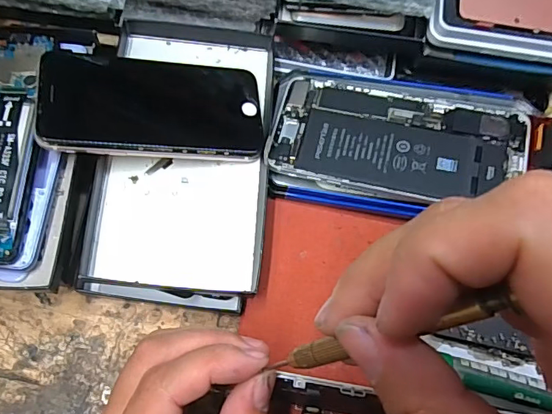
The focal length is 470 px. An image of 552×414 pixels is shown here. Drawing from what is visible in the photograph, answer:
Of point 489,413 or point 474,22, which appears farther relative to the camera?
point 474,22

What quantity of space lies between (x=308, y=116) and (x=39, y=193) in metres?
0.182

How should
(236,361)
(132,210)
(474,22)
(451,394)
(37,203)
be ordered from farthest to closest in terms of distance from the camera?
1. (474,22)
2. (132,210)
3. (37,203)
4. (236,361)
5. (451,394)

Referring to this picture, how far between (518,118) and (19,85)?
1.034ft

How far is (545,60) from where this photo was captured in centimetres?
32.7

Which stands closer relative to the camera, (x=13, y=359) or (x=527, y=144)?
(x=13, y=359)

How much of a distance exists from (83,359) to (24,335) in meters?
0.040

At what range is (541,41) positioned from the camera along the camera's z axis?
1.050 feet

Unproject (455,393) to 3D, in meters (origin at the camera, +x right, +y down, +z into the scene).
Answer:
(0.045, 0.048, 0.122)

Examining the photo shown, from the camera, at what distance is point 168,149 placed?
28.0 cm

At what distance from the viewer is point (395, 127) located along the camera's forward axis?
1.068 feet

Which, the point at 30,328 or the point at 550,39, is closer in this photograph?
the point at 30,328

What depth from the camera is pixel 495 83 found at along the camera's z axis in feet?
1.193

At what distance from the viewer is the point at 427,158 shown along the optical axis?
314 millimetres

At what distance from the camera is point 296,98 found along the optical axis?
33.6cm

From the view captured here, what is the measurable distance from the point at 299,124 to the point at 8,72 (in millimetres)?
190

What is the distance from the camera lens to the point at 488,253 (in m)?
0.099

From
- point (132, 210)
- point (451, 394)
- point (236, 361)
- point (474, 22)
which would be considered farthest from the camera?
point (474, 22)

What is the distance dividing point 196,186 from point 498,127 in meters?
0.197

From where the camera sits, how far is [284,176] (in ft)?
1.010

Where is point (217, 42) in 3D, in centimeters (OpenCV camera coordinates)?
(-4.3, -11.3, 33.2)

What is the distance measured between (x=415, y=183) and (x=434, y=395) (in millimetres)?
201

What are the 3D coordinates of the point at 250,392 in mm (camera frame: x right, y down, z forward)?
(-11, 76, 184)
